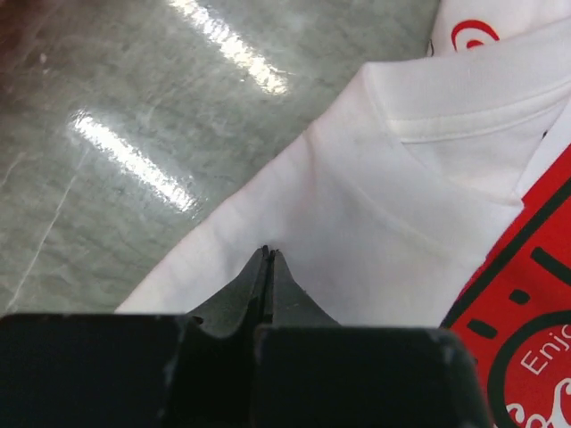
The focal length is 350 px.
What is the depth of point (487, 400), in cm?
17.5
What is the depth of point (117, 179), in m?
0.14
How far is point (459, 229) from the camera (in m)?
0.15
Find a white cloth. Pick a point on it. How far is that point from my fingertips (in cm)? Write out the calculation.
Where the fingertips would meet: at (270, 257), depth: about 14.9 cm
White cloth: at (377, 223), depth: about 15.1 cm
Ahead = object depth - fingertip depth = 15.1 - 14.9 = 0.2 cm
Right of the fingertips: about 4.6 cm
Down from the fingertips: about -1.5 cm
Distance = sqrt(ahead^2 + right^2 + down^2) = sqrt(0.2^2 + 4.6^2 + (-1.5)^2) = 4.8 cm
